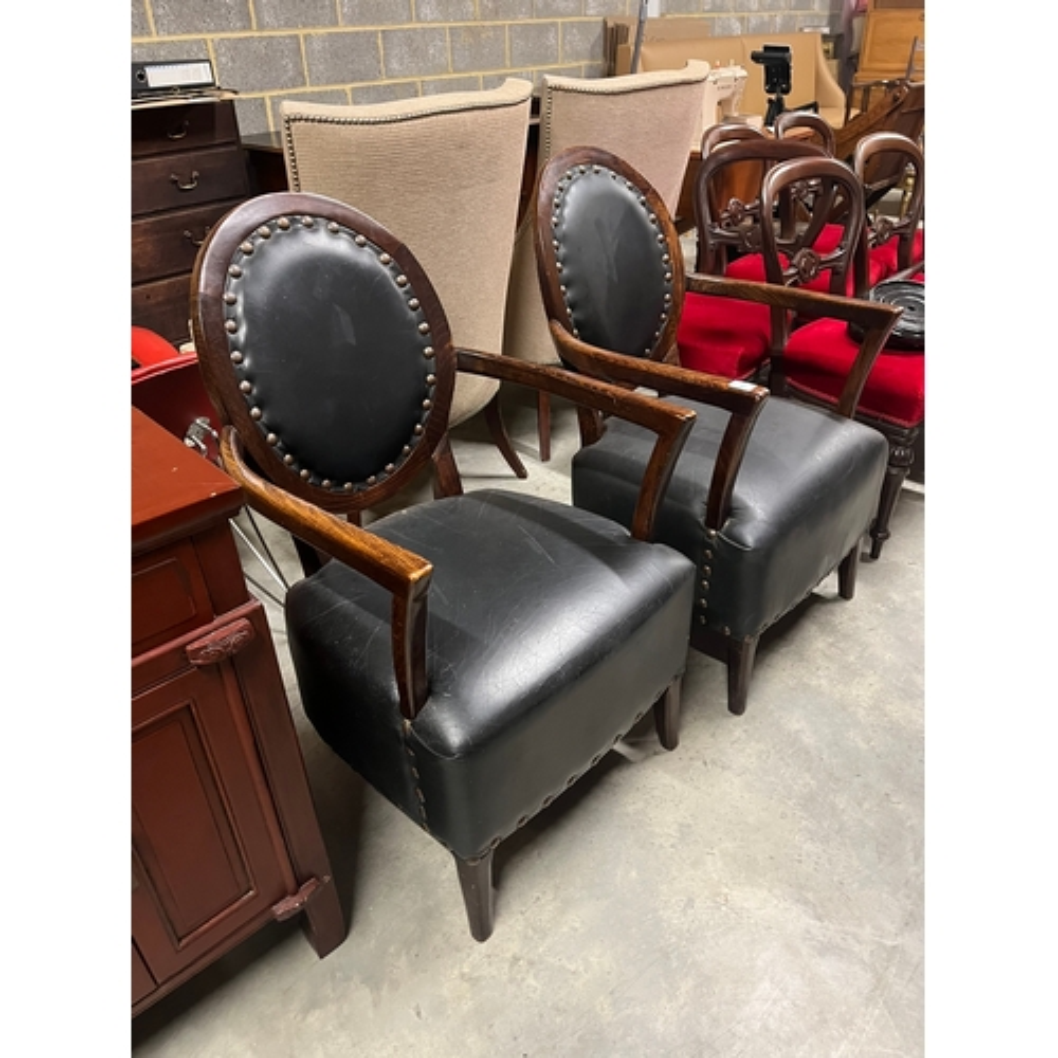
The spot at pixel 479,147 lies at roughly 2.5 metres from the camera.
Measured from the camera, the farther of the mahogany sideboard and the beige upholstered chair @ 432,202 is the beige upholstered chair.
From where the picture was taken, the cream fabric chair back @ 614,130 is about 2.8 metres away.
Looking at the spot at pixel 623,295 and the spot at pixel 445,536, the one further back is the spot at pixel 623,295.
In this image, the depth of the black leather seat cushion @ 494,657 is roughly 1.7 metres.
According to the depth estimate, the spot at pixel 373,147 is 2.3 metres from the camera.
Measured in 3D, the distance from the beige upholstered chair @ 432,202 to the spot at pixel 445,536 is 0.9 metres.
